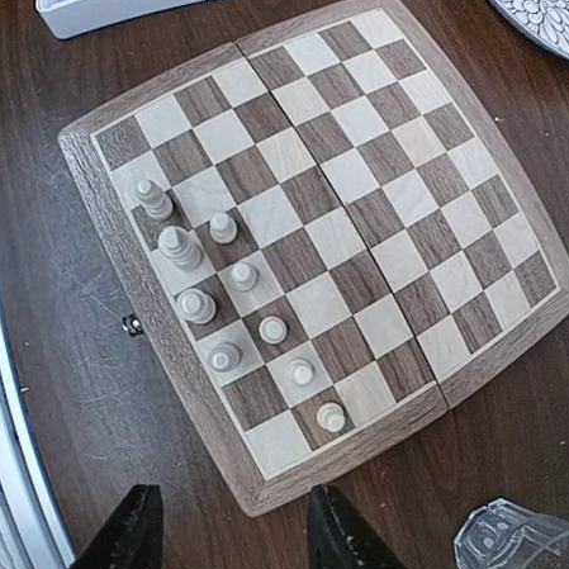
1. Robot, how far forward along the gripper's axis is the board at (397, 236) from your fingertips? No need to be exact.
0.18 meters
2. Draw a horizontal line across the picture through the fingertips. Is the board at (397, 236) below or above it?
Above
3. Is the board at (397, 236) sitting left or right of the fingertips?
Right
